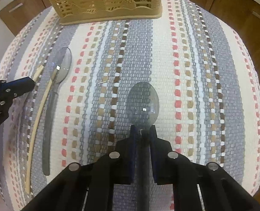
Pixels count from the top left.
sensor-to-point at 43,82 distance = 0.16 metres
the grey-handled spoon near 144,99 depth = 0.14 metres
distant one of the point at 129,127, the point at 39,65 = the point at 39,65
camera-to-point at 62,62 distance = 0.16 metres
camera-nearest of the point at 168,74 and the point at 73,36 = the point at 168,74
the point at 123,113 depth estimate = 0.14 metres
